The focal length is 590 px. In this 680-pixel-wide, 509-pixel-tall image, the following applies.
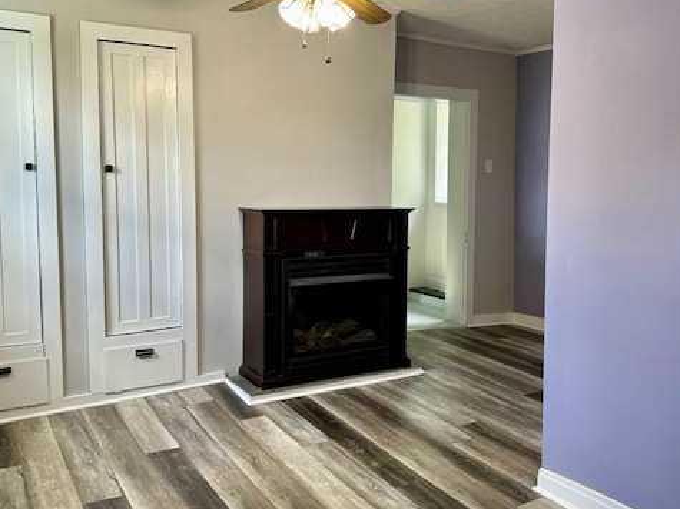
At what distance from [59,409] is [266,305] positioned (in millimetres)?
1265

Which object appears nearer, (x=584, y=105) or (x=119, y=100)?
(x=584, y=105)

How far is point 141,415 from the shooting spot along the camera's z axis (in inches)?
129

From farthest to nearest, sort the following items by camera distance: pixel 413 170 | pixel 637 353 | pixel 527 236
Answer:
pixel 413 170 > pixel 527 236 > pixel 637 353

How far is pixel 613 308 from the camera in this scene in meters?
2.18

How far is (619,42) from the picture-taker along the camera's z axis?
210 cm

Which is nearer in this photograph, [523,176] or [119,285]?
[119,285]

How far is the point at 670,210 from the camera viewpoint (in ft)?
6.48

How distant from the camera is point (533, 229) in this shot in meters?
5.37

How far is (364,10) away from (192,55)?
1.26 m

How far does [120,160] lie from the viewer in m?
3.38

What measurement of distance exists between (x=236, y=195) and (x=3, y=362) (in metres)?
1.57

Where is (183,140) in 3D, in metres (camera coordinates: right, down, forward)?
(-0.93, -0.68, 3.53)

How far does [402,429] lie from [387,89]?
2343 mm

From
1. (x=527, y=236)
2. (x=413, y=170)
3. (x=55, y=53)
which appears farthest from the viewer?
(x=413, y=170)

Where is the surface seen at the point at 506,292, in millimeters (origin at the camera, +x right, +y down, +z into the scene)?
(1574, 357, 5584)

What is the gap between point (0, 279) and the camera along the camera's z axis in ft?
10.4

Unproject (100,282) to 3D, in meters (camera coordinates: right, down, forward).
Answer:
(-1.34, 0.16, 3.38)

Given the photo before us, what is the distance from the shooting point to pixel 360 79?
4.05m

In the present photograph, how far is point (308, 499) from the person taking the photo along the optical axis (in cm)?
242

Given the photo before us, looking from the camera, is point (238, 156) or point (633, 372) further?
point (238, 156)

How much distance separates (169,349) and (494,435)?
6.36 ft

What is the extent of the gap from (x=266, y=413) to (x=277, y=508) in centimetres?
97
